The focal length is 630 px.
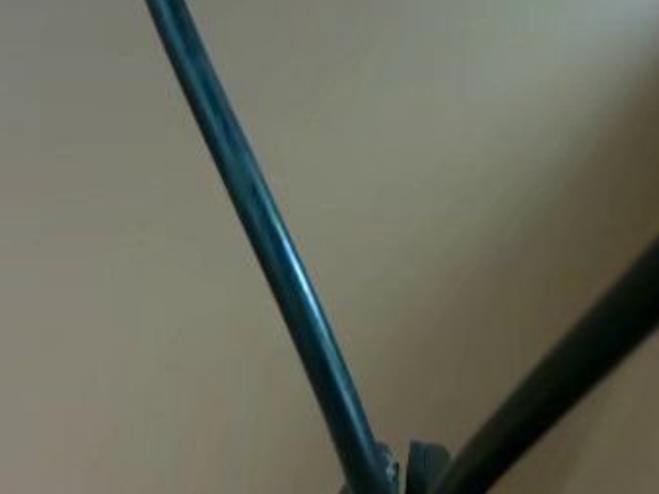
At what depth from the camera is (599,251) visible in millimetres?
624

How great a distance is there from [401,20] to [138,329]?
33.5 centimetres

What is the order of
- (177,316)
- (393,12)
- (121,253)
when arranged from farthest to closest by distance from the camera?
(177,316) > (121,253) > (393,12)

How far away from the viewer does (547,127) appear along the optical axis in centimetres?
55.2

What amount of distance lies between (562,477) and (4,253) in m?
0.66

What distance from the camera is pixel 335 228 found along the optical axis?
55.1 centimetres

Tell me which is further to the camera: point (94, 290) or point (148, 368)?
point (148, 368)

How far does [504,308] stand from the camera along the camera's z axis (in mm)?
629

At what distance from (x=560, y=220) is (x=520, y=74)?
0.508ft

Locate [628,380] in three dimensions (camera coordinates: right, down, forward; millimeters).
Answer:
(370, 165, 741)

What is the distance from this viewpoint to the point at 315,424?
643 mm

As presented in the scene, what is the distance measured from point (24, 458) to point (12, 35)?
362 millimetres

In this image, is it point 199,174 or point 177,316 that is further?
point 177,316

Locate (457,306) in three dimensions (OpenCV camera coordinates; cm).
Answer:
(12.8, 5.9, 61.5)

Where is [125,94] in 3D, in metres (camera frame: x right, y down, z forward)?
(-0.144, -0.110, 0.472)

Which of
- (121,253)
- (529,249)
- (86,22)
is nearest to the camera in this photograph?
(86,22)

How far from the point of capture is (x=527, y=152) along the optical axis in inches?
21.98

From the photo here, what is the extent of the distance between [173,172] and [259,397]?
0.24 m

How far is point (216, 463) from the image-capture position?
639 millimetres

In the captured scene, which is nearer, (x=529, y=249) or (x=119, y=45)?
(x=119, y=45)

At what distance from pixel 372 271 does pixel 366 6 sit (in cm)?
22.8

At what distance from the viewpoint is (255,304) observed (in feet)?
1.86

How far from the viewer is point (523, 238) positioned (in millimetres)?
597
